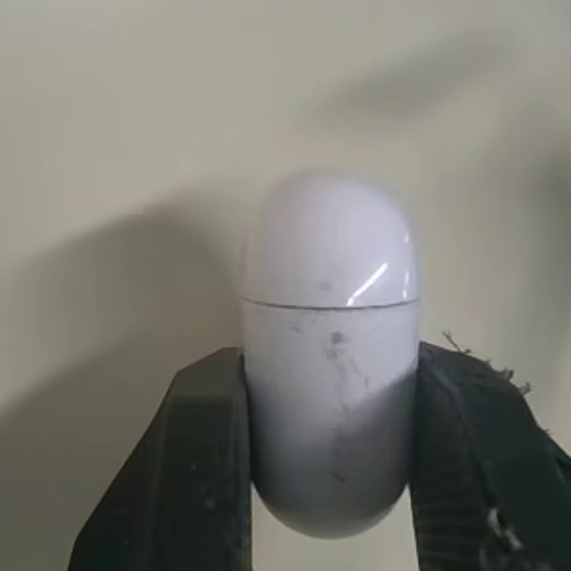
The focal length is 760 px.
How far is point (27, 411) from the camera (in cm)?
9.8
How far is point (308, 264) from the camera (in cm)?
8.0
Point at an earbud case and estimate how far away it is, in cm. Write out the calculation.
Position in the image: (327, 348)
Edges: (330, 174), (330, 537)
Size in the image = 537 − 174 = 363 px
Actual size ≈ 4.1 cm
Depth = focal length × actual size / size in the image = 760 × 4.1 / 363 = 8.6 cm
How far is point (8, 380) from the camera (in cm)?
9.8
